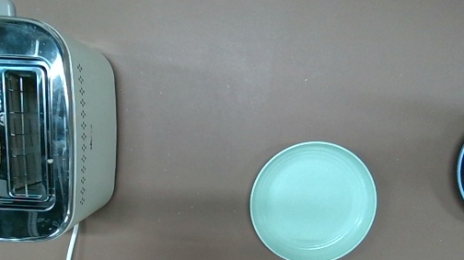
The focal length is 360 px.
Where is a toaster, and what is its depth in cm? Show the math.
Pixel: (48, 84)
Edge pixels: (18, 17), (32, 240)
Apparent size = √((32 - 18)² + (240 - 17)²) = 223 px
Actual size ≈ 24.4 cm
Distance = focal length · actual size / apparent size = 360 · 24.4 / 223 = 39.4 cm
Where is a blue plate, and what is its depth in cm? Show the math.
Pixel: (314, 193)
Edge pixels: (250, 203), (376, 203)
Apparent size = 376 - 250 = 126 px
Actual size ≈ 19.8 cm
Distance = focal length · actual size / apparent size = 360 · 19.8 / 126 = 56.6 cm
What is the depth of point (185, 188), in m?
0.582
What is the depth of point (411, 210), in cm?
58.3
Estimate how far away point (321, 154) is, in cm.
56.1
